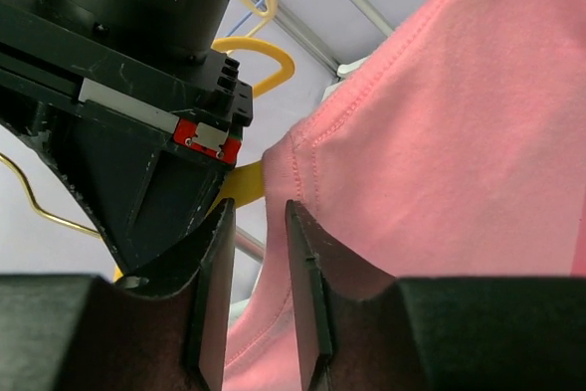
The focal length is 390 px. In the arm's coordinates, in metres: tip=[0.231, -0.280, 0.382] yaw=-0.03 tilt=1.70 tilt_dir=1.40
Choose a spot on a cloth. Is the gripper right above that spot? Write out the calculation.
Cloth: pixel (441, 164)
Spot straight below the gripper: (264, 211)
Error right in the image ≈ 0.053 m
Error up in the image ≈ 0.024 m
Image right, in the arm's axes = (cos(yaw), sin(yaw)) = (cos(-0.03), sin(-0.03)) = (1.000, -0.030)
Image up, in the arm's axes = (-sin(yaw), cos(yaw)) = (0.030, 1.000)
Move = error right × image right + error up × image up = 0.053 × (1.000, -0.030) + 0.024 × (0.030, 1.000) = (0.054, 0.022) m
New position = tip + move = (0.231, -0.280) + (0.054, 0.022) = (0.285, -0.258) m
Distance to move = √(0.054² + 0.022²) = 0.058 m
Lined up (within 0.02 m)? 0.058 ≥ 0.02, so no
